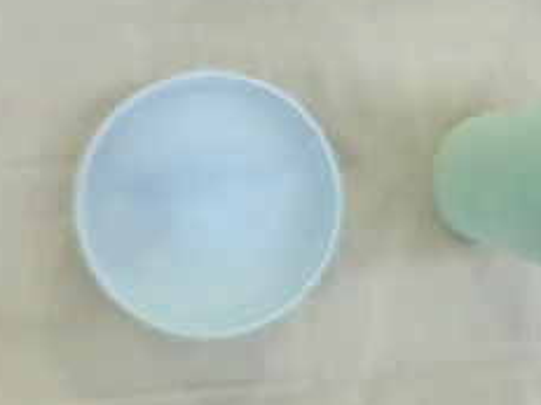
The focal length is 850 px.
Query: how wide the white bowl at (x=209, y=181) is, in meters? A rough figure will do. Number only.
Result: 0.13
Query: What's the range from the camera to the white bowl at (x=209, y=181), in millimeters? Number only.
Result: 407
